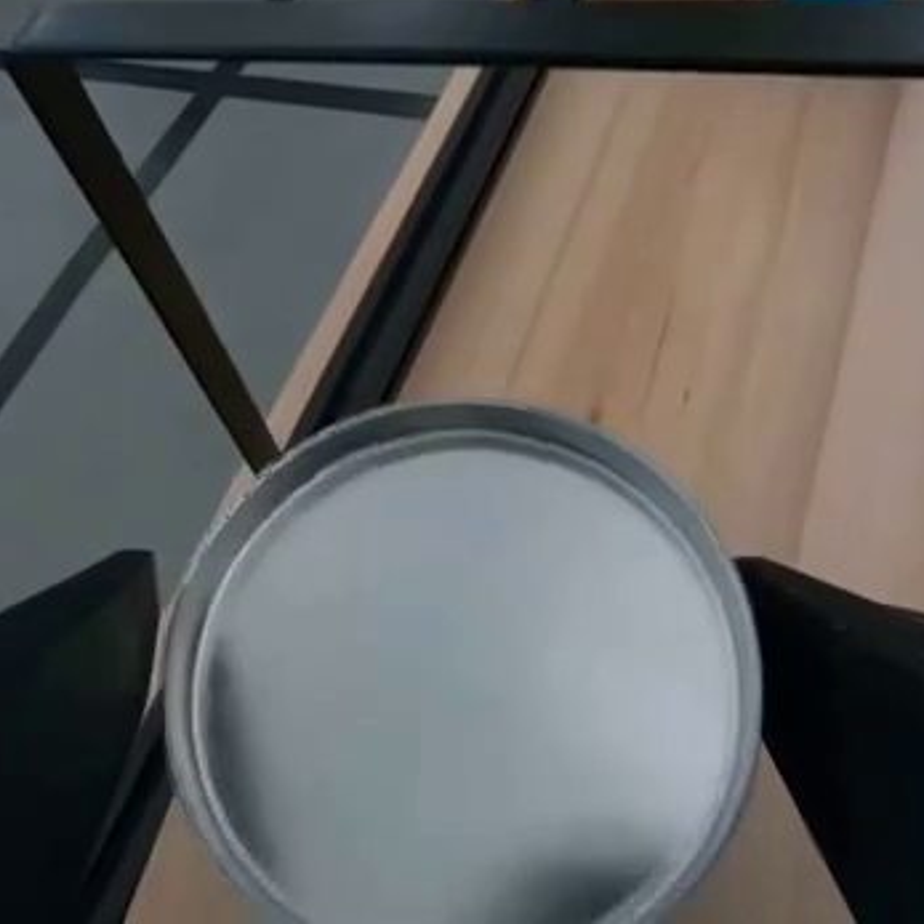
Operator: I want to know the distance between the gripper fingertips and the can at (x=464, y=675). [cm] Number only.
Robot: 2.0
